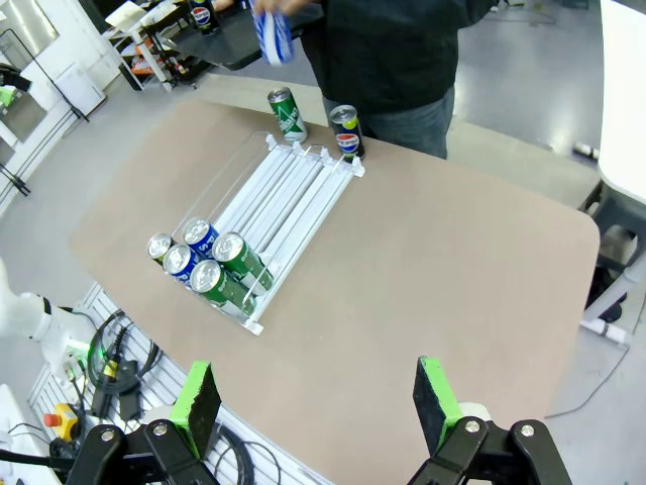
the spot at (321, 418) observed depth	51.1 centimeters
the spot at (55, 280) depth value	214.7 centimeters
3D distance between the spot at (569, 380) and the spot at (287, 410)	127.7 centimeters
